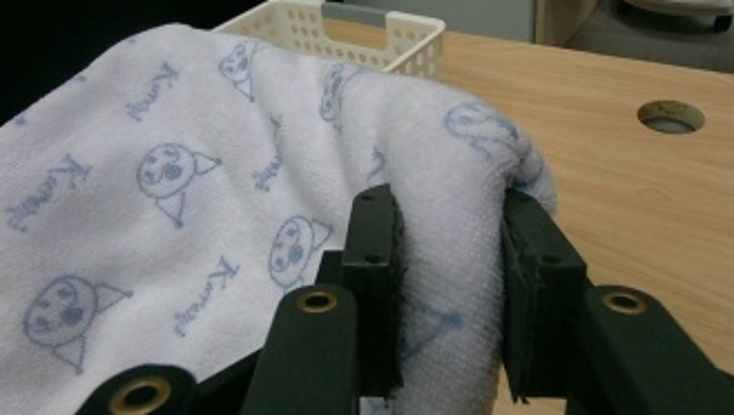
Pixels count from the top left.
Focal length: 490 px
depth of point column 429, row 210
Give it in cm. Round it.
Around 9 cm
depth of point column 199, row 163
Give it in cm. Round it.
Around 17 cm
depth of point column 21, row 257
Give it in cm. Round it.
Around 15 cm
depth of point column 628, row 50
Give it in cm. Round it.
Around 151 cm
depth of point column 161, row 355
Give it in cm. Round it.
Around 14 cm
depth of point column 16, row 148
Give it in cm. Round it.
Around 15 cm
